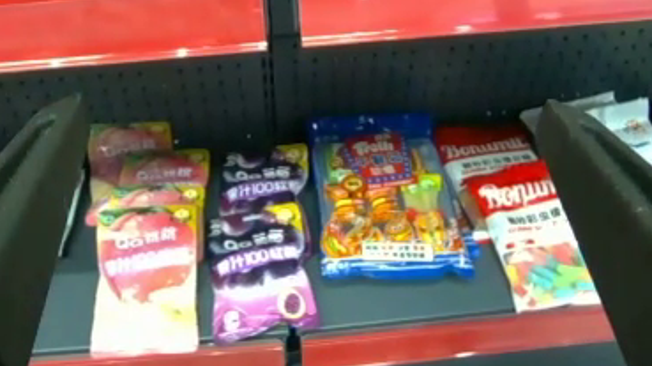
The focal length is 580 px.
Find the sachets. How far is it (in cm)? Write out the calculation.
Location: (389, 198)
Opposite edges: (318, 201), (449, 194)
Apparent span = sqrt((449 - 318)^2 + (201 - 194)^2) = 131 px
Physical span: about 15.4 cm
Depth = focal length * physical span / apparent span = 580 * 15.4 / 131 = 68.2 cm
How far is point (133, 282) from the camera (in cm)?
61.4
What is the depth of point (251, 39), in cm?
30.6
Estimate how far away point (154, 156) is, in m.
0.756
